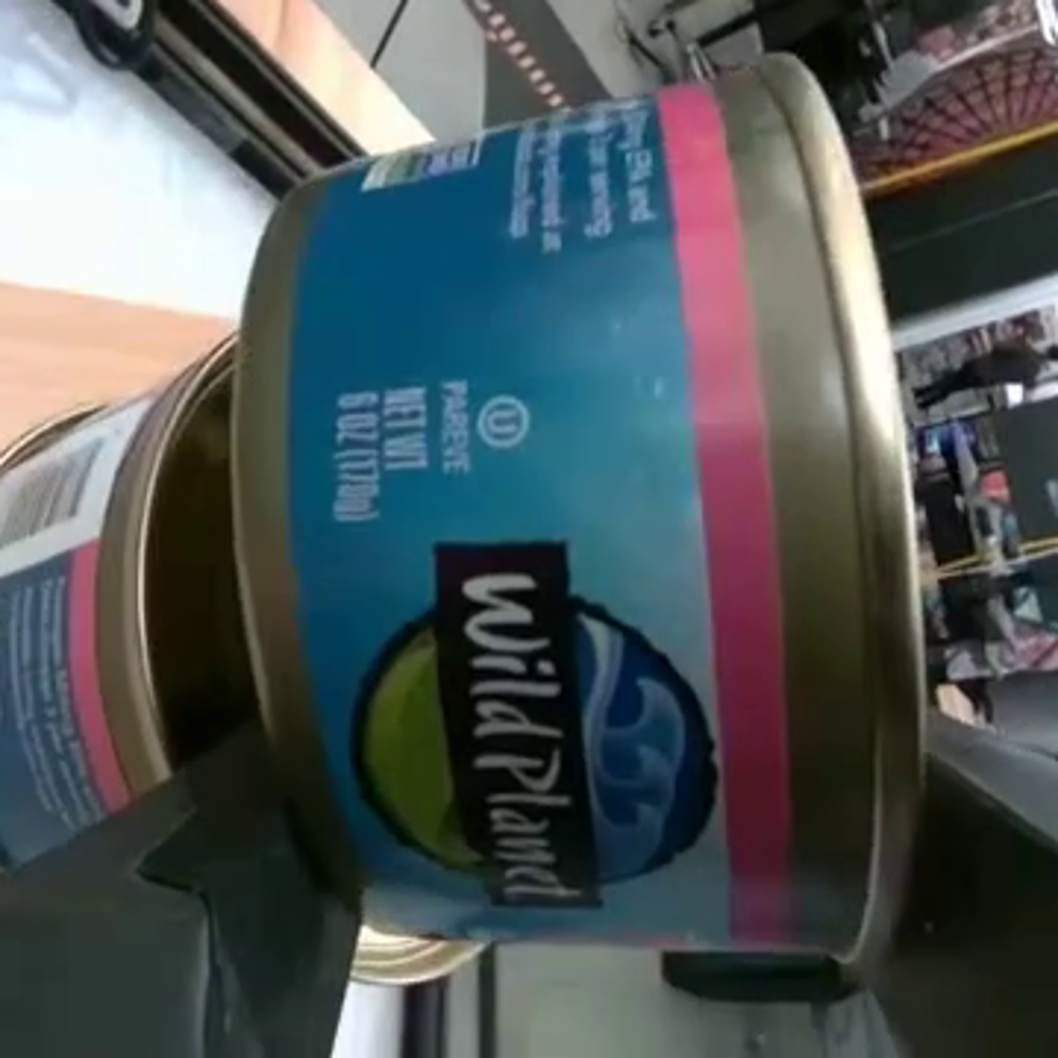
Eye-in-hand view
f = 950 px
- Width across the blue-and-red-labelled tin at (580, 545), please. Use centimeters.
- 4.7 centimeters
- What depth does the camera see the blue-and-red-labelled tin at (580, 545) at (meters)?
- 0.065 meters
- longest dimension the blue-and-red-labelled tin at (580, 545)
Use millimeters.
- 70 millimeters
